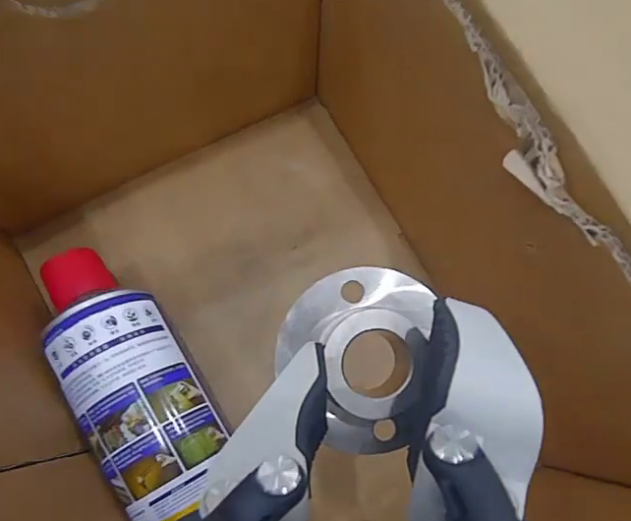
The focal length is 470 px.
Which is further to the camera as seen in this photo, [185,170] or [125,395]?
[185,170]

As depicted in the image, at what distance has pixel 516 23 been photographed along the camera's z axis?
0.174m

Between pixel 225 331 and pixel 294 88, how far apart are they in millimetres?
163

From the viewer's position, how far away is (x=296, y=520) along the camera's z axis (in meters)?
0.081

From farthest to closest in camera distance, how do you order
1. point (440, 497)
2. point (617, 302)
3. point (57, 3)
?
1. point (57, 3)
2. point (617, 302)
3. point (440, 497)

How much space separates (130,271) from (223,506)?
0.247 meters

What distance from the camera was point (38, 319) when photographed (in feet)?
0.891

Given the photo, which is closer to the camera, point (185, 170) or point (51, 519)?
point (51, 519)

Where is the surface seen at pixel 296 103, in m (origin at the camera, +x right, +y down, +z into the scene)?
(-0.012, -0.105, 0.338)

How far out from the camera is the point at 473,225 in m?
0.232

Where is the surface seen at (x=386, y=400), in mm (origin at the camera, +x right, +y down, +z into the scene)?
(19, 36, 119)

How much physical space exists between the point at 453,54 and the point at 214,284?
0.616ft

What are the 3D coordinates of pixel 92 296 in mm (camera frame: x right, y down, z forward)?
(-110, 18, 239)

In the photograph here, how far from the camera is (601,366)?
0.185 m

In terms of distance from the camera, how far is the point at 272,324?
296 millimetres

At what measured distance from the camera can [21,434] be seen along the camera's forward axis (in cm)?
19.0

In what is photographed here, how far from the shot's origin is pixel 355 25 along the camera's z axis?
0.249 metres

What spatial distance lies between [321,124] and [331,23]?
7.4 centimetres

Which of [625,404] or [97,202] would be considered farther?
[97,202]

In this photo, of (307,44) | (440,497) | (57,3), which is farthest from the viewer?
(307,44)

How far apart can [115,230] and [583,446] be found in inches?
11.93

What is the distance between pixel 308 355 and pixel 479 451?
48 mm

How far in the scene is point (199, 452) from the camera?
0.218m
